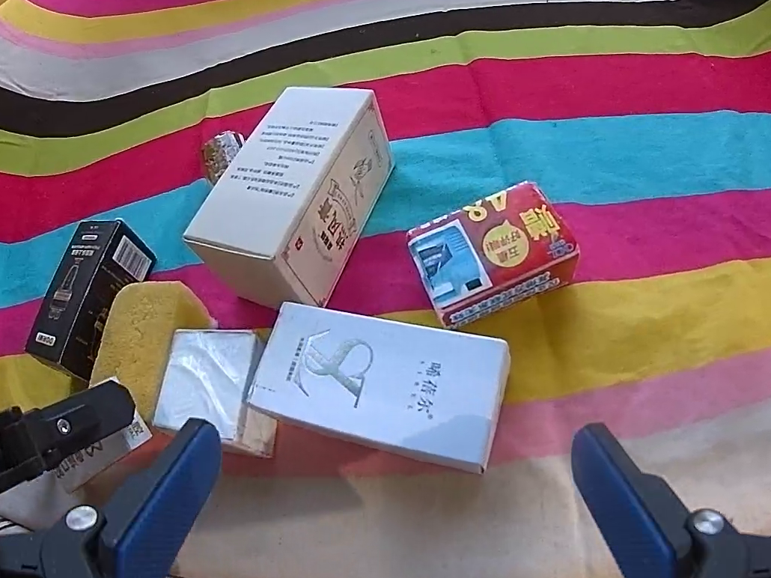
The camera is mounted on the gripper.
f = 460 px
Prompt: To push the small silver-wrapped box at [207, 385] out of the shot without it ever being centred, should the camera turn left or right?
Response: Right.

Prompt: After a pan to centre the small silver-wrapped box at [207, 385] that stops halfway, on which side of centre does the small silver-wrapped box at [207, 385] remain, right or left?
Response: Left.

